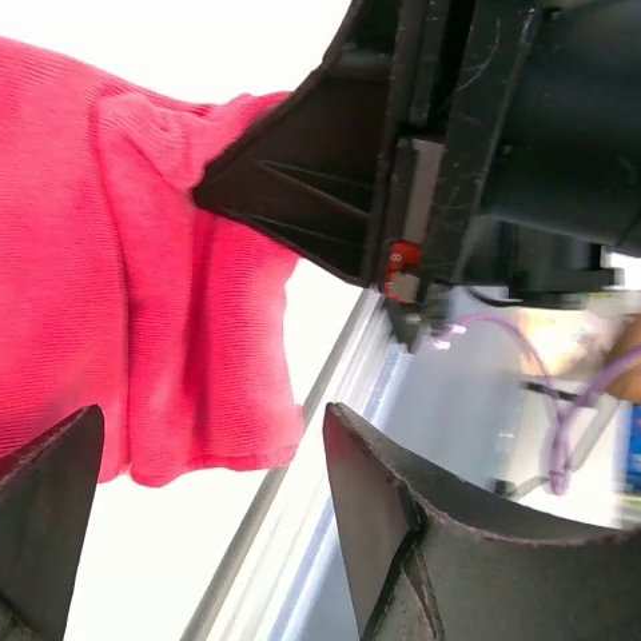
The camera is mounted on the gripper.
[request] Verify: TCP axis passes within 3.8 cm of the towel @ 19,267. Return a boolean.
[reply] False
